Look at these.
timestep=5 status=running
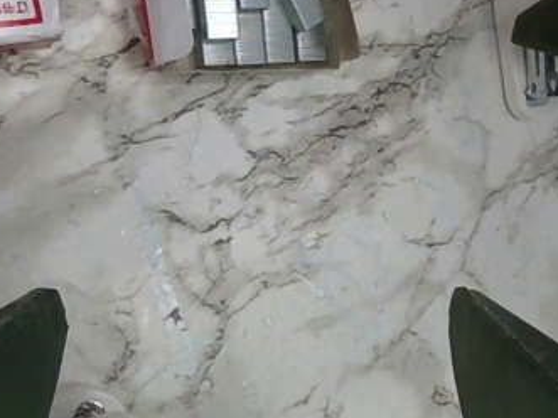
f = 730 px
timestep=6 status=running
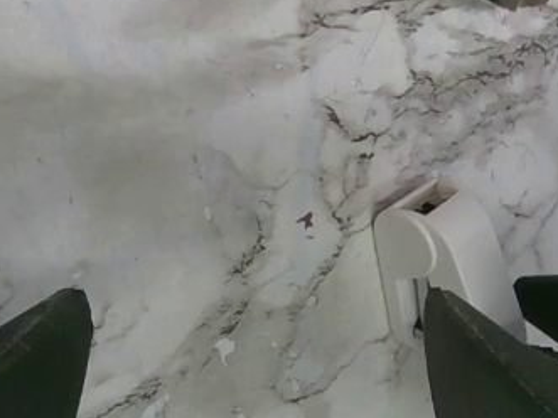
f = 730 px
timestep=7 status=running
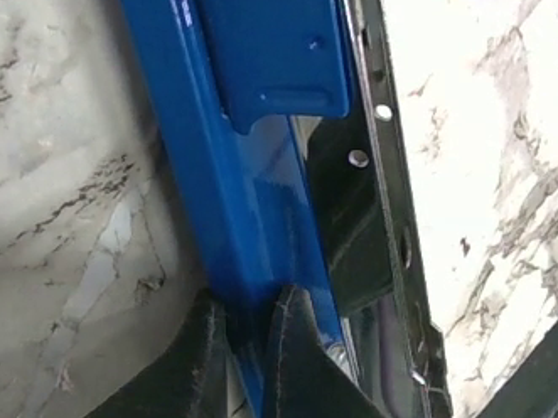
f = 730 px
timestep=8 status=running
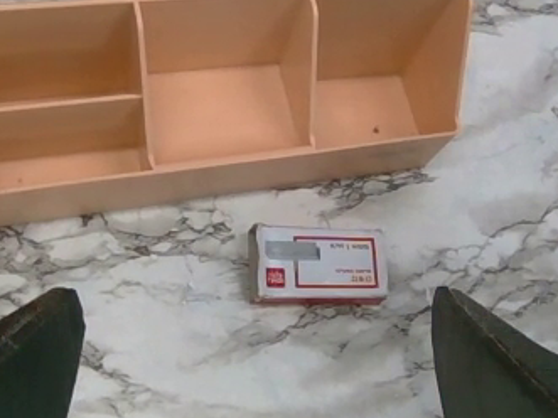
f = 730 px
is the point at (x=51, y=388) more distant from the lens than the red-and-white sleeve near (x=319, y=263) Nope.
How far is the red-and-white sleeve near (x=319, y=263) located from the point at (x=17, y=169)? 0.154 meters.
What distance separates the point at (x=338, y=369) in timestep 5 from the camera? 0.290 meters.
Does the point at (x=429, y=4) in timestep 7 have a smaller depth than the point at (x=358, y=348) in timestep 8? Yep.
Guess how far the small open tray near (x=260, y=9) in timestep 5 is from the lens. 0.255 meters.
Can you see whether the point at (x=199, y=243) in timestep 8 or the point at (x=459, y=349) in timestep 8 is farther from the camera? The point at (x=199, y=243) in timestep 8.
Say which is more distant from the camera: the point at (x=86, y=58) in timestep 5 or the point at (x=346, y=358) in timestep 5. The point at (x=346, y=358) in timestep 5.
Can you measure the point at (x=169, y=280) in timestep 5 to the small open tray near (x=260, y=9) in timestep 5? 0.099 meters.
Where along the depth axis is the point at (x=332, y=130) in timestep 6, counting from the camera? 0.230 meters.
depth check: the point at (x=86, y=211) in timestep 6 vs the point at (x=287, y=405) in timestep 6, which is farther The point at (x=287, y=405) in timestep 6.
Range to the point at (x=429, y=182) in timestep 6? 0.266 meters.
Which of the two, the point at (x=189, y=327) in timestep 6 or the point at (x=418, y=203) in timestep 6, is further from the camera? The point at (x=418, y=203) in timestep 6.
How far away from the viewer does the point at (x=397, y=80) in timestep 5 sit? 0.302 meters.
